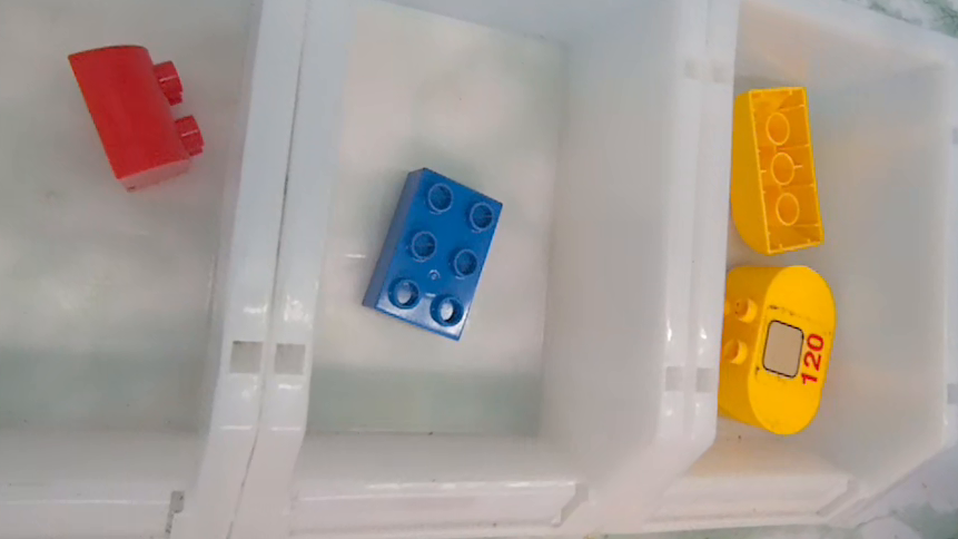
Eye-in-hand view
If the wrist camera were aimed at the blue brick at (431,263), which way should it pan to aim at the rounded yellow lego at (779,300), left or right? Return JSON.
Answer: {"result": "right"}
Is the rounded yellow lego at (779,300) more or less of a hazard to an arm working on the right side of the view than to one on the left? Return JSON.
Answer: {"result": "more"}
